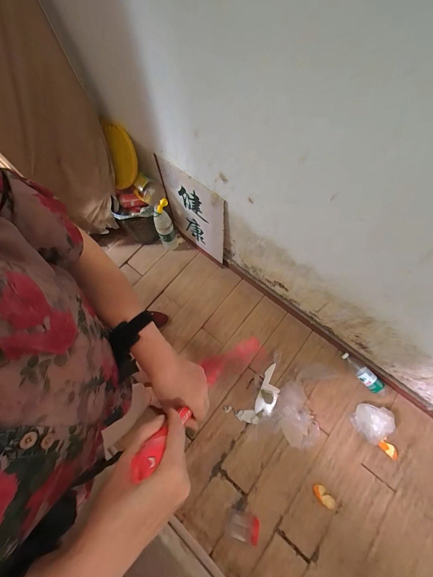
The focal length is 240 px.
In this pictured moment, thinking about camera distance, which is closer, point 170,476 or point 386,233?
point 170,476

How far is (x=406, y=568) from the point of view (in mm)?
876

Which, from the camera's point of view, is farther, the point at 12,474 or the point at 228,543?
the point at 228,543

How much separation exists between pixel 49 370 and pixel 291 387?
1071 millimetres

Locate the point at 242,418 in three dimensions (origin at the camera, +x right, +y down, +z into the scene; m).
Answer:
(0.116, 0.574, 1.069)

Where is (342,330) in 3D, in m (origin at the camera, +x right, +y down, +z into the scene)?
(0.534, 0.178, 1.026)

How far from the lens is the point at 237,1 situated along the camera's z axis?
32.5 centimetres

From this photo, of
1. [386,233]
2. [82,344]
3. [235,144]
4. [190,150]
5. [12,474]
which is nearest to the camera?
[12,474]

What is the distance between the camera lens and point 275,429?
3.408 ft

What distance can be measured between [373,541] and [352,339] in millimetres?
750

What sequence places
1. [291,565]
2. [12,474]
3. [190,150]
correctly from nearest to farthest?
[12,474] < [190,150] < [291,565]

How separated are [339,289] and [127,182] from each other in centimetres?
102.2

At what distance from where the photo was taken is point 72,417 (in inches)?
9.61

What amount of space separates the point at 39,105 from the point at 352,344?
63.60 inches

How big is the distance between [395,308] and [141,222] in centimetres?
110.7

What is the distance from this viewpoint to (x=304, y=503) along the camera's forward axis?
95.0cm

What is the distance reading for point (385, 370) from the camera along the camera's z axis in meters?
1.03

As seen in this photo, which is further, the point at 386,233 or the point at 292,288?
the point at 292,288

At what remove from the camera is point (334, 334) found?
1099mm

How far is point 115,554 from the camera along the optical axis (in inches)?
7.75

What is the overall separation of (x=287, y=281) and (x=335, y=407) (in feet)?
1.97

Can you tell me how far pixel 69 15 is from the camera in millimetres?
713

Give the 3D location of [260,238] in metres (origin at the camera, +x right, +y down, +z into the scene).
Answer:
(0.166, -0.189, 0.922)
